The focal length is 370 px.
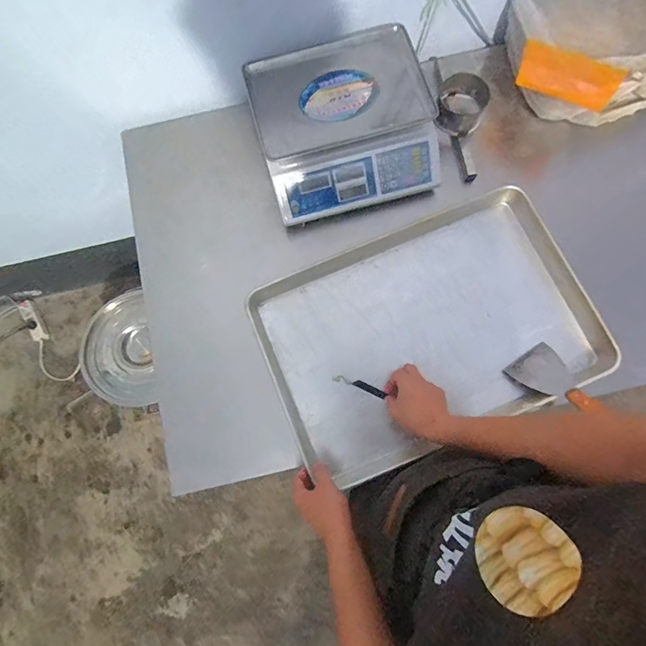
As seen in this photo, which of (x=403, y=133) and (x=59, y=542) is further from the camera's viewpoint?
(x=59, y=542)

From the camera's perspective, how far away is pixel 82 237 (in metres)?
1.30

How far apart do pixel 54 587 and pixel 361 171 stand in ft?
6.19

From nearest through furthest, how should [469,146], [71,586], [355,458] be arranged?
[355,458] < [469,146] < [71,586]

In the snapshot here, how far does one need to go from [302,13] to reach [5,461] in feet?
6.21

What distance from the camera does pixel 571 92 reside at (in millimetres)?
682

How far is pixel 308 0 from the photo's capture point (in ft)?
2.26

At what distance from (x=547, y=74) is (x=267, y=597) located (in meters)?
1.79

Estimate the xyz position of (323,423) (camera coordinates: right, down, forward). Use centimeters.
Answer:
(0.2, 19.6, 71.4)

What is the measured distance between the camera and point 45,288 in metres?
1.59

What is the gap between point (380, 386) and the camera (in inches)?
28.72

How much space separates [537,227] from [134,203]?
2.795 feet

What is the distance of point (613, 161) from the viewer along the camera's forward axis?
83.7 cm

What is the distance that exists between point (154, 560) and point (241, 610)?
0.39m

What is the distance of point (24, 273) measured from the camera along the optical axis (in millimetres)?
1564

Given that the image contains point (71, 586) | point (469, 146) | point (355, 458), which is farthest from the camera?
point (71, 586)

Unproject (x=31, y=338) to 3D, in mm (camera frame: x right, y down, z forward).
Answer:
(-1261, 65, 1584)

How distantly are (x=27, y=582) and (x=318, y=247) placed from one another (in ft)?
5.83

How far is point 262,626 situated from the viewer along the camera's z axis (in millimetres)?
1373

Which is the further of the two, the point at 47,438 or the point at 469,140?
the point at 47,438

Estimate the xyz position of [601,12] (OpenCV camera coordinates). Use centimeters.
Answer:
(57.5, -64.1, 75.6)

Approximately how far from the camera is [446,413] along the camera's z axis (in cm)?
58.1

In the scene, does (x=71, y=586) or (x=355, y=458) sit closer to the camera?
(x=355, y=458)
